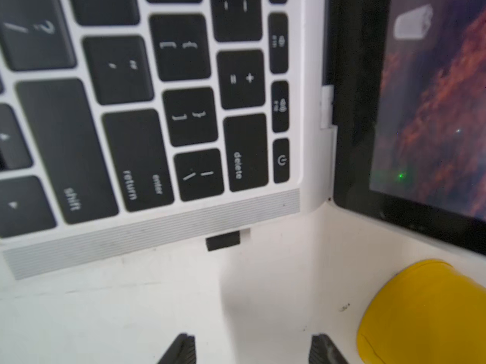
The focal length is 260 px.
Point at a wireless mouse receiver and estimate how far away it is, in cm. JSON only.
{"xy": [222, 240], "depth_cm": 11.0}
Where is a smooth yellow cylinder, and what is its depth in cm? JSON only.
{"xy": [453, 343], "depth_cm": 13.3}
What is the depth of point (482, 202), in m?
0.074
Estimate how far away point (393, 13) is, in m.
0.078
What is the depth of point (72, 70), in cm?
7.1
